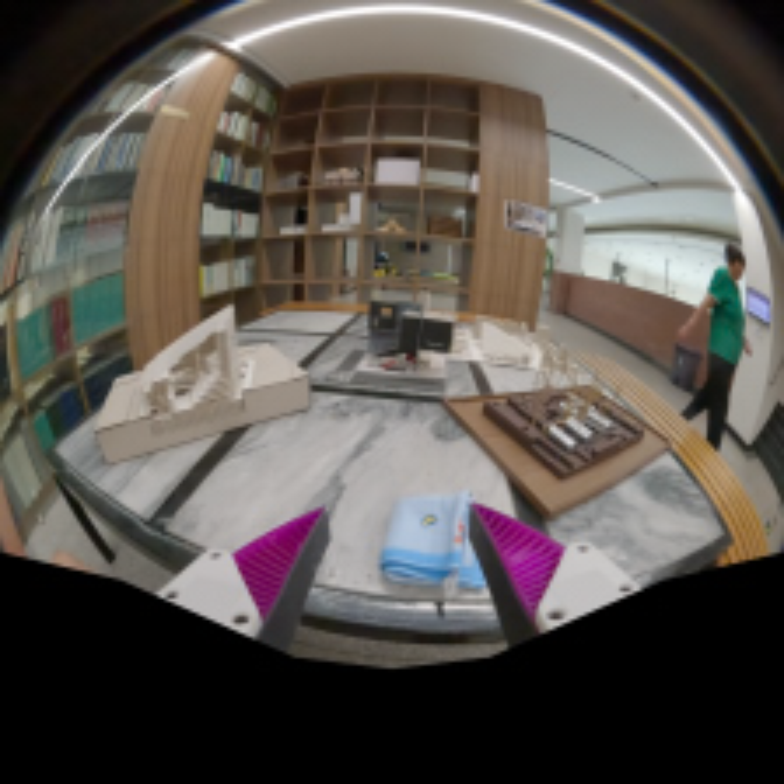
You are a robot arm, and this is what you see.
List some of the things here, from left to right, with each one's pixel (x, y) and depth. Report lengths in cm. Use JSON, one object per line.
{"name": "white architectural model", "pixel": [204, 383], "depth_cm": 57.6}
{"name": "black box", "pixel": [383, 316], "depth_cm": 103.2}
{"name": "black box", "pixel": [418, 334], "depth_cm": 89.5}
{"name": "blue folded cloth", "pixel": [428, 537], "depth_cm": 37.4}
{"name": "white architectural model", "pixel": [502, 341], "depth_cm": 126.8}
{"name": "brown wooden board", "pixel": [551, 495], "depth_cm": 47.3}
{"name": "brown architectural model", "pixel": [568, 432], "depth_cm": 60.5}

